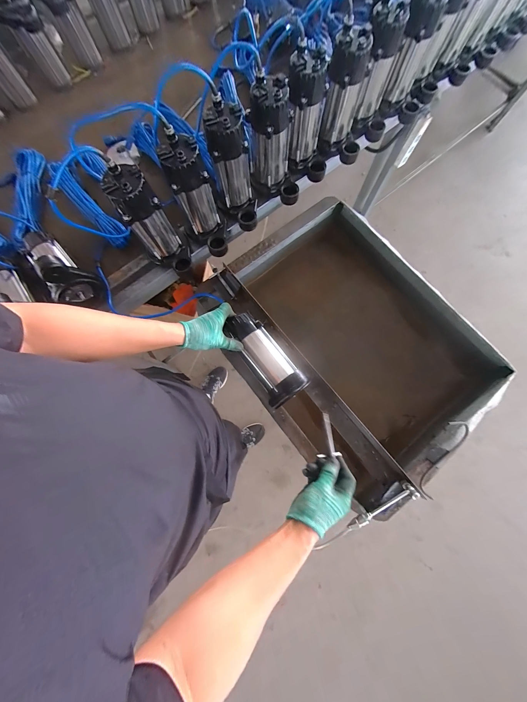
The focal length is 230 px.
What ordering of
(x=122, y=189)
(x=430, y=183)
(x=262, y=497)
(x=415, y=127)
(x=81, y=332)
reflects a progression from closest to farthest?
1. (x=81, y=332)
2. (x=122, y=189)
3. (x=415, y=127)
4. (x=262, y=497)
5. (x=430, y=183)

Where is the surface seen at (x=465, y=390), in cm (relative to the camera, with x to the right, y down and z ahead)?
(59.6, 11.8, 68.7)

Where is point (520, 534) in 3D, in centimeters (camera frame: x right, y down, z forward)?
(160.6, 115.1, 145.4)

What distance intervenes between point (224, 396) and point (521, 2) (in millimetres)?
1999

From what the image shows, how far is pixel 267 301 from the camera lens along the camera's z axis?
791mm

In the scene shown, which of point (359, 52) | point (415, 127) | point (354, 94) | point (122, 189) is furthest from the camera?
point (415, 127)

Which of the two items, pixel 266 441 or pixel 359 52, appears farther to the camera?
pixel 266 441

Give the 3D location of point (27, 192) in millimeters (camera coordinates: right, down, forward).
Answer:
(-762, -513, 751)

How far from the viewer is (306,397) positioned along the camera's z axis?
0.829m

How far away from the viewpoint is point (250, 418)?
4.506ft

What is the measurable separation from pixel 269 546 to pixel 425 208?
214.6 cm

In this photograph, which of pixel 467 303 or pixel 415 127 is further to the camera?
pixel 467 303

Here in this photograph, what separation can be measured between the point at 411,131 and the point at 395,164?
126 millimetres

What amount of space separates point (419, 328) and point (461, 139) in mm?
1872

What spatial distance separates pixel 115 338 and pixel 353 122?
95.7 cm

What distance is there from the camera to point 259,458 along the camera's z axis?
1.318 m

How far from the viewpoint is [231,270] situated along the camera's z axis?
683mm

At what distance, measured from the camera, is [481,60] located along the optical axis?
33.19 inches

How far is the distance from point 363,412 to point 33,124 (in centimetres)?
157.0

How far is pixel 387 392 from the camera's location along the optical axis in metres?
0.786

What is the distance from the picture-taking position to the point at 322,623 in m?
1.502

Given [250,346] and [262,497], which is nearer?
[250,346]

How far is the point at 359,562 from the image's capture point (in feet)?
5.497
